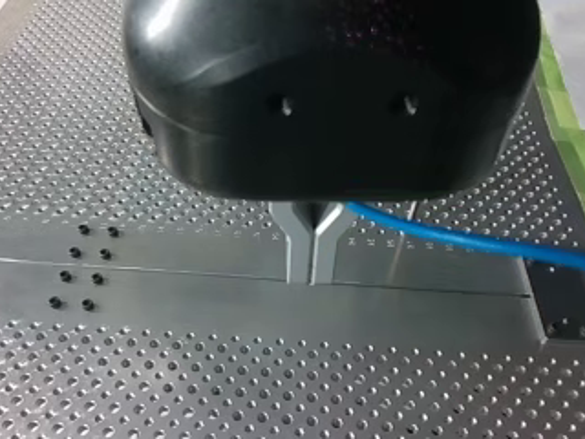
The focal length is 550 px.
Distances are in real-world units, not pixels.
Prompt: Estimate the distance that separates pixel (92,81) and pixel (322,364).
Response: About 0.501 m.

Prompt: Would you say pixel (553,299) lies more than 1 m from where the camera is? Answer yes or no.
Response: No.

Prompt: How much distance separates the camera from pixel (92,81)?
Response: About 0.742 m.

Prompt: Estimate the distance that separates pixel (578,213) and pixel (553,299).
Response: About 0.135 m.

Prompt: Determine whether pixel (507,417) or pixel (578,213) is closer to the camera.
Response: Pixel (507,417).

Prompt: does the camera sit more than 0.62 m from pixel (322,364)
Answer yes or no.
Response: No.

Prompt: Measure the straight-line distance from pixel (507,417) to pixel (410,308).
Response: About 0.122 m.

